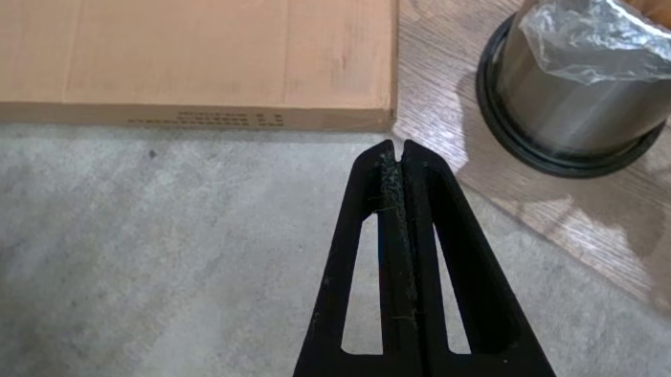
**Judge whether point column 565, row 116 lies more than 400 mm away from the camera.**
yes

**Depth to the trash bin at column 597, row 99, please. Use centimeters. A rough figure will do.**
It's 57 cm away.

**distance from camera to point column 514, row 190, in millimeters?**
Around 747 mm.

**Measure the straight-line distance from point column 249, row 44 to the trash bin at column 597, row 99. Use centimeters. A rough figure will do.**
About 38 cm apart.

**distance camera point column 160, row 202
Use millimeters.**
Estimated at 757 mm.

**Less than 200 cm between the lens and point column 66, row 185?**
yes

